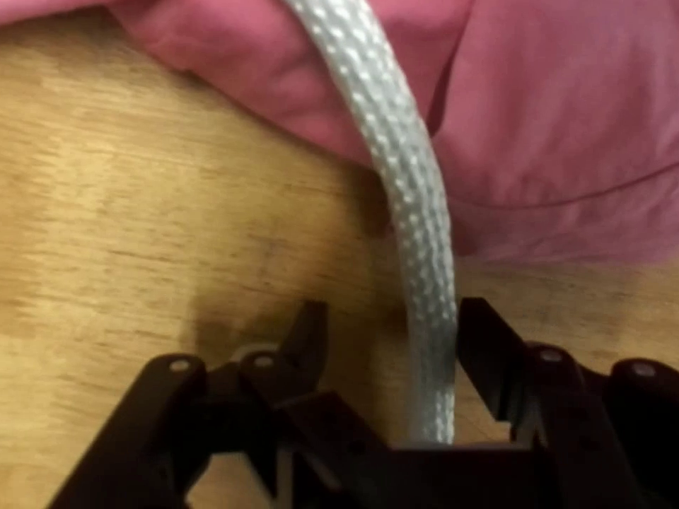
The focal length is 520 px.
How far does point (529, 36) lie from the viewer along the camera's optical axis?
0.384 feet

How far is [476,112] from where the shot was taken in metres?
0.119

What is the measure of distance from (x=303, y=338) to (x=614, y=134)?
0.088m

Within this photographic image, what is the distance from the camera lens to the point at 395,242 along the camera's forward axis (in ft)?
0.550

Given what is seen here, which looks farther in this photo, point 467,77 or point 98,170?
point 98,170

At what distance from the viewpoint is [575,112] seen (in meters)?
0.122

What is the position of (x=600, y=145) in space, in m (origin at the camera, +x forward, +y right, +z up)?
(0.126, 0.060, 0.025)

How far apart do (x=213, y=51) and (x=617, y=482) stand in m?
0.113

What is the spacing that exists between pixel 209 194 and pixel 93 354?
0.060m

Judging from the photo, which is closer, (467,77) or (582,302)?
(467,77)

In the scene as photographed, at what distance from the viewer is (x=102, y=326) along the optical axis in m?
0.152

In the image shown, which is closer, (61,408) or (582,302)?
(61,408)

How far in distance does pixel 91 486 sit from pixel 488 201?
0.337 ft

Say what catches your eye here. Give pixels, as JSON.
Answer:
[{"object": "rope", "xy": [427, 282]}]

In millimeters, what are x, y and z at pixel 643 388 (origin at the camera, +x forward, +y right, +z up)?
(116, 65, -29)

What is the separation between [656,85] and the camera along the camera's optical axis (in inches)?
4.93

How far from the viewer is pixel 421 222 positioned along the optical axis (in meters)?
0.128

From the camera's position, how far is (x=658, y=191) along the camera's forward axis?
132mm
